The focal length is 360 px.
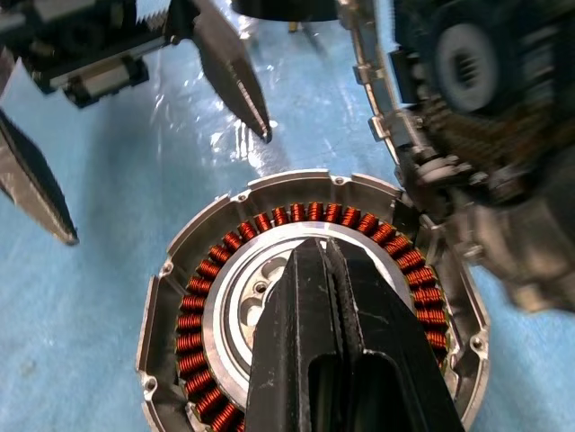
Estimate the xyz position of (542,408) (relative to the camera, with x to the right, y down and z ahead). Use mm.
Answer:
(77, 56, 104)

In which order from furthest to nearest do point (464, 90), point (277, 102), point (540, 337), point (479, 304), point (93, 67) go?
1. point (277, 102)
2. point (93, 67)
3. point (540, 337)
4. point (479, 304)
5. point (464, 90)

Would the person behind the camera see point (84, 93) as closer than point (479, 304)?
No

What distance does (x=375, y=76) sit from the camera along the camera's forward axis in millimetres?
101

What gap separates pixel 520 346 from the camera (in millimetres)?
115

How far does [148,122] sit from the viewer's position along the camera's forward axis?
20.4 centimetres

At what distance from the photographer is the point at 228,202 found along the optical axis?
5.01 inches

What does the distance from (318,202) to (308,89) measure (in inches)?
3.82

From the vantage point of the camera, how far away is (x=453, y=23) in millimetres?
68

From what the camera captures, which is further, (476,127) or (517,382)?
(517,382)

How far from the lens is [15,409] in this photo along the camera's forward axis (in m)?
0.126

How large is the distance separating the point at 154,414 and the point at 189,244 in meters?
0.051

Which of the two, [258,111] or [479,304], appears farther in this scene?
[258,111]

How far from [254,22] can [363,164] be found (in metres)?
0.147

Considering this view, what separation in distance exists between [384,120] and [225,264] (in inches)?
2.65

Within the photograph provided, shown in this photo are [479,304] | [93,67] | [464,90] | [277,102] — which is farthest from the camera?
[277,102]

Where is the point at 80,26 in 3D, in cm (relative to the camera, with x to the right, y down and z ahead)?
(-8.0, -7.6, 13.9)

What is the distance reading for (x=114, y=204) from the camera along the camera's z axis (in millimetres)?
174

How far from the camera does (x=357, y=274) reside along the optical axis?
0.242 ft

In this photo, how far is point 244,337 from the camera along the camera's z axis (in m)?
0.104

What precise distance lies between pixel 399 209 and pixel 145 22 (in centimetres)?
13.4

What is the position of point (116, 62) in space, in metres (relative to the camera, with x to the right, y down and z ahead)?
(-0.071, -0.067, 0.151)

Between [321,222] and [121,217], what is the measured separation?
0.335 feet
